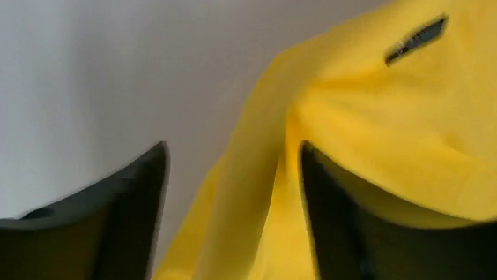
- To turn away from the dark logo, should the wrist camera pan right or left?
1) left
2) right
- 1) left
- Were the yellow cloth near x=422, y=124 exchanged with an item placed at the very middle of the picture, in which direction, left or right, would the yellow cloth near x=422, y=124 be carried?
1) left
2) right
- 1) left
